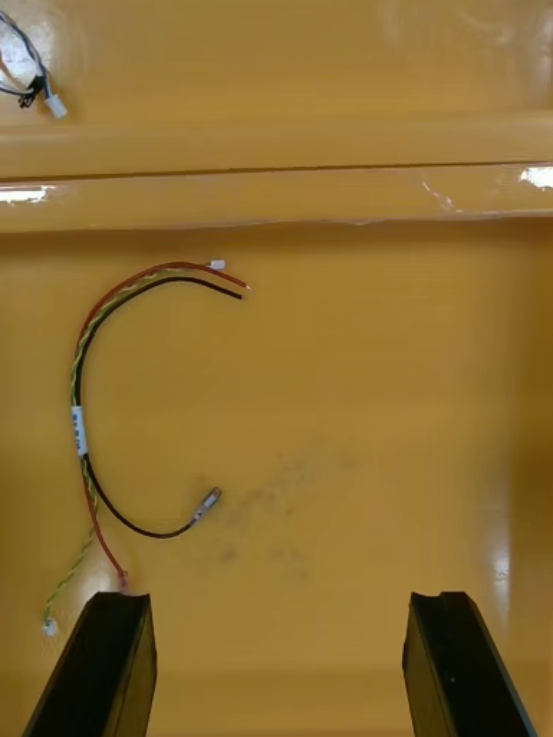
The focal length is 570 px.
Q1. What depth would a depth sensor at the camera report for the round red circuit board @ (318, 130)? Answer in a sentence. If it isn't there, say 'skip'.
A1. skip

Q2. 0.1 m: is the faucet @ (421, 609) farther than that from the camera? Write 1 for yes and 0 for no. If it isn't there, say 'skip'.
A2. skip

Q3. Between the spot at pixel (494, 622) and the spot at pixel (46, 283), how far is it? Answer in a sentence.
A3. In the real scene, the spot at pixel (46, 283) and the spot at pixel (494, 622) are separated by 0.272 m, point to point.

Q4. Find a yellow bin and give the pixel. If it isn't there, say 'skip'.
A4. (381, 378)

